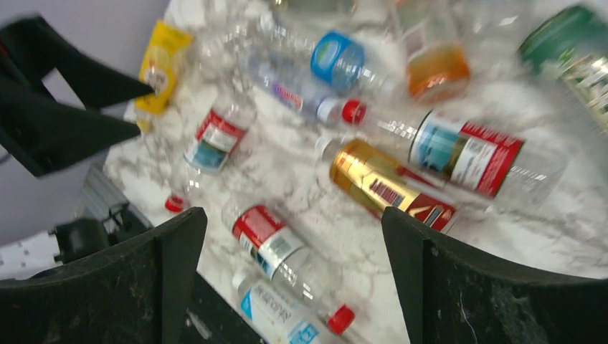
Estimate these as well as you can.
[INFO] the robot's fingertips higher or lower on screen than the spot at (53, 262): higher
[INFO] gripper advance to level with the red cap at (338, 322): 0.5 inches
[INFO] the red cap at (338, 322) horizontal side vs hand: right
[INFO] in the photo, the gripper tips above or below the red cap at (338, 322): above
